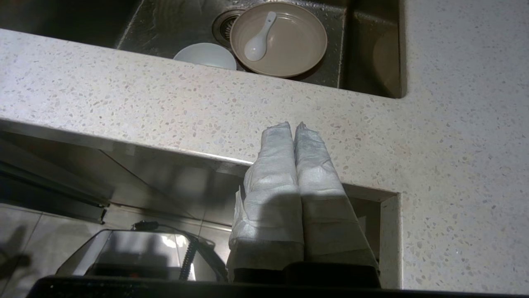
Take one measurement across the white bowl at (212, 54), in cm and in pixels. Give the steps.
Physical size: about 10.6 cm
Edges: (181, 49), (234, 58)
Size in the image = sqrt((234 - 181)^2 + (58 - 49)^2) = 54 px
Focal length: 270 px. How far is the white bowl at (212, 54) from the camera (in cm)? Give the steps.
Distance = focal length * physical size / size in the image = 270 * 10.6 / 54 = 53.0 cm
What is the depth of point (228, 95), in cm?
27.9
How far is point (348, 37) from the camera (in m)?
0.610
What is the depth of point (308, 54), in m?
0.580
